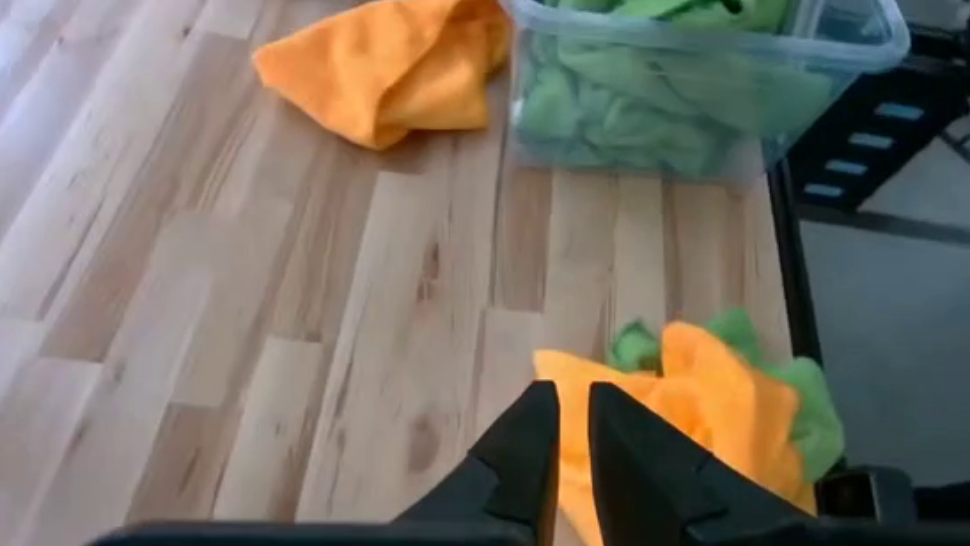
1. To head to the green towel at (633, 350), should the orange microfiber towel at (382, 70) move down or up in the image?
down
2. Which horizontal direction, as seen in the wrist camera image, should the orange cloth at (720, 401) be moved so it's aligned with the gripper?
left
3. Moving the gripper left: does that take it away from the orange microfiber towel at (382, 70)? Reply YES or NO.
NO
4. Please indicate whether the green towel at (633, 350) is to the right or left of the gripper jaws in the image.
right
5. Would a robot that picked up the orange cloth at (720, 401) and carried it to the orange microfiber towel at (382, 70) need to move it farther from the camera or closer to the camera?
farther
